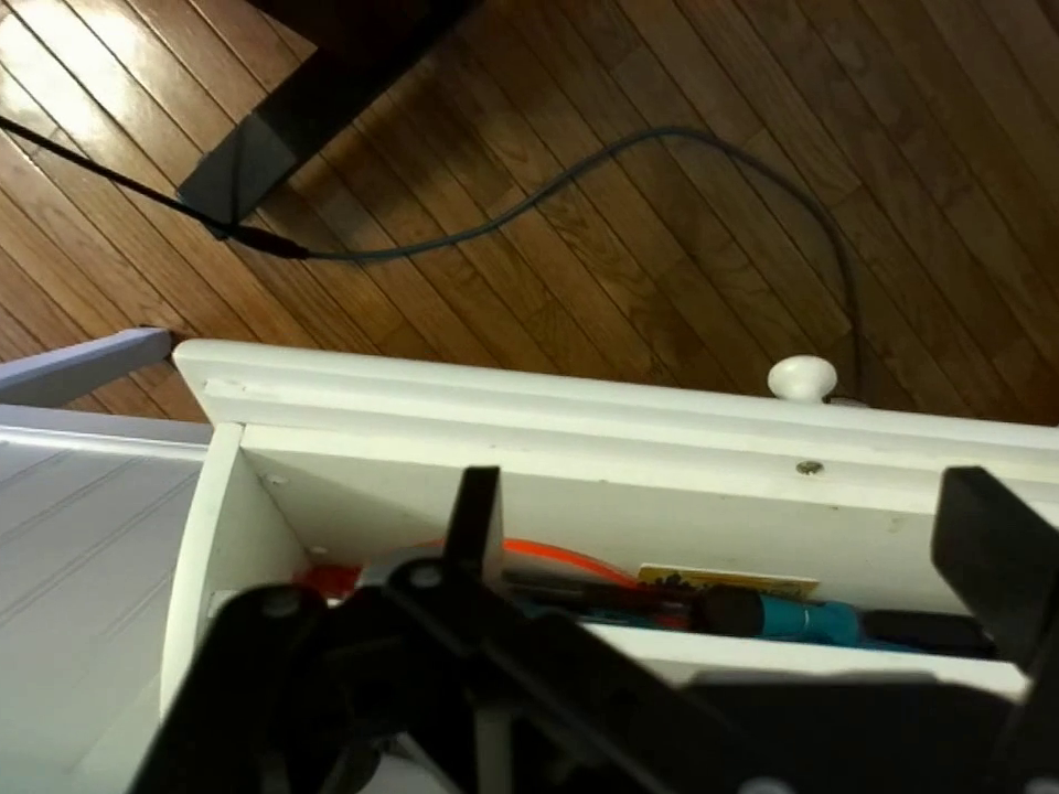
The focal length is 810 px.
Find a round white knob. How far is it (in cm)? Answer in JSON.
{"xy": [803, 373], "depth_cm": 33.1}
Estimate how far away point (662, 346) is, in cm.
117.6
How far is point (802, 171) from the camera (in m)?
1.14
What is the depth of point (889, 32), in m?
1.11
